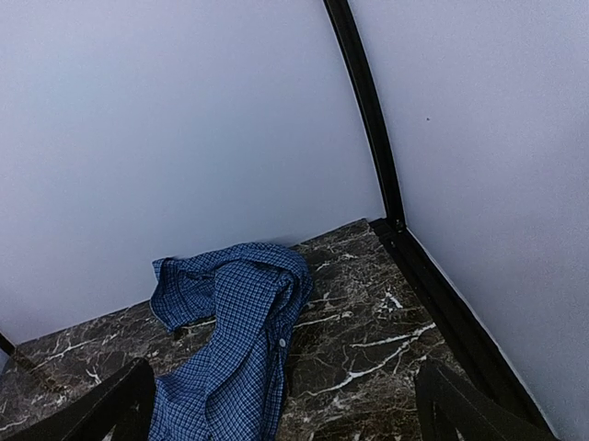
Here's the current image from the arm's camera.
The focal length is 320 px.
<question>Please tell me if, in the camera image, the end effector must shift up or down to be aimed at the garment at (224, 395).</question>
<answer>Down.</answer>
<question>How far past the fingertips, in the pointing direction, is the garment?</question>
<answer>0.165 meters.</answer>
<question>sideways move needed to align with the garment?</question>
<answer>Left: 0.081 meters.</answer>
